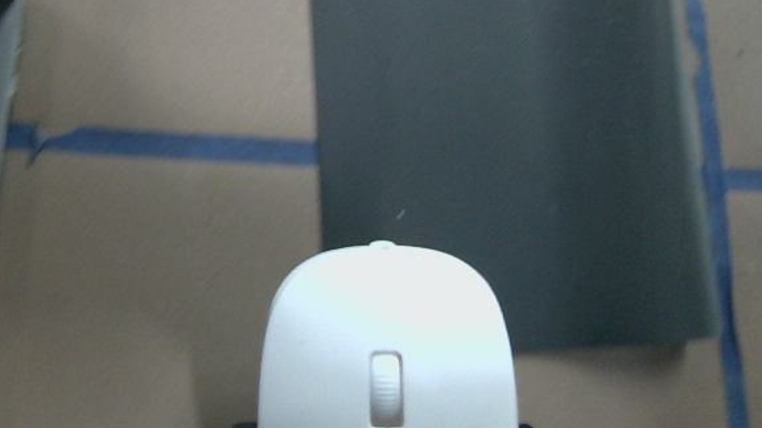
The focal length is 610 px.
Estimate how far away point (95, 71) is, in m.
0.222
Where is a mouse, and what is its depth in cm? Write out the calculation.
Position in the image: (379, 345)
Edges: (264, 339), (509, 339)
Size in the image = 509 - 264 = 245 px
Actual size ≈ 5.5 cm
Distance from the camera = focal length × actual size / size in the image = 610 × 5.5 / 245 = 13.7 cm
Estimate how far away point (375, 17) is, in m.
0.247
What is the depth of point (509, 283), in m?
0.228
